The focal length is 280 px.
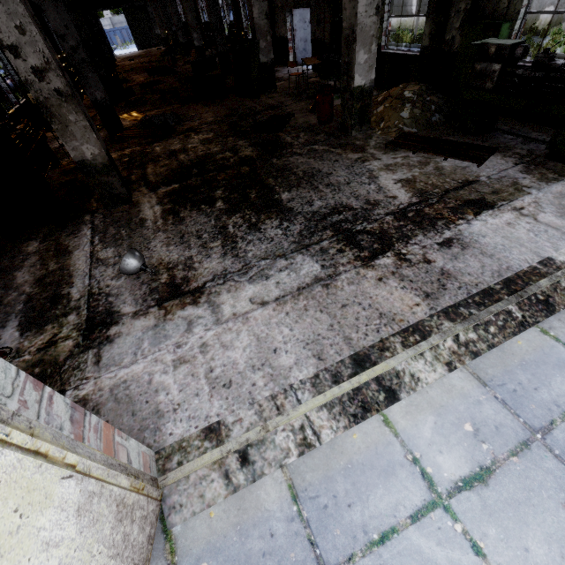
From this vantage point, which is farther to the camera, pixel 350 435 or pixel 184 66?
pixel 184 66

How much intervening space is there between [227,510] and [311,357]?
1.46 m

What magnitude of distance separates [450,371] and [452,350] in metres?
0.22

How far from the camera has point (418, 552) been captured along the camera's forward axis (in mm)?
1963

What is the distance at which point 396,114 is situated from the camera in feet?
23.3

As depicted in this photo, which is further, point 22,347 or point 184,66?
point 184,66

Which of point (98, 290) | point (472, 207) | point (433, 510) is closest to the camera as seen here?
point (433, 510)

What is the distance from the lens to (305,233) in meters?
4.53

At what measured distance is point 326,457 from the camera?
95.4 inches

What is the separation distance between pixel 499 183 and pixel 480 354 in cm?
356

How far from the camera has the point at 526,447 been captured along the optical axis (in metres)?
2.30

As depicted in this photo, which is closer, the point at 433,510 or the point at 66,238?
the point at 433,510

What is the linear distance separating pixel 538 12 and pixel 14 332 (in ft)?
35.5

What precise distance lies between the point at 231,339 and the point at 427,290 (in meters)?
2.42

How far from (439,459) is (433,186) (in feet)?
14.4

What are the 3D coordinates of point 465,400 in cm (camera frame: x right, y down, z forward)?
(169, 109, 261)

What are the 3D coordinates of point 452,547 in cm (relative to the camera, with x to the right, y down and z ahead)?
(118, 184, 196)

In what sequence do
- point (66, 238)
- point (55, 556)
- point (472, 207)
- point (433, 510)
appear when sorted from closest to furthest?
1. point (55, 556)
2. point (433, 510)
3. point (472, 207)
4. point (66, 238)

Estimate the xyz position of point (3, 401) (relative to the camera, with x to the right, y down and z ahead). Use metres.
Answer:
(-1.26, 0.53, 1.27)

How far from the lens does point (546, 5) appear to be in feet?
41.0

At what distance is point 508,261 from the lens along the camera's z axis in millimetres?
3584

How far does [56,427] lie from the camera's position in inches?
59.7

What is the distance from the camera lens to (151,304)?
384 cm
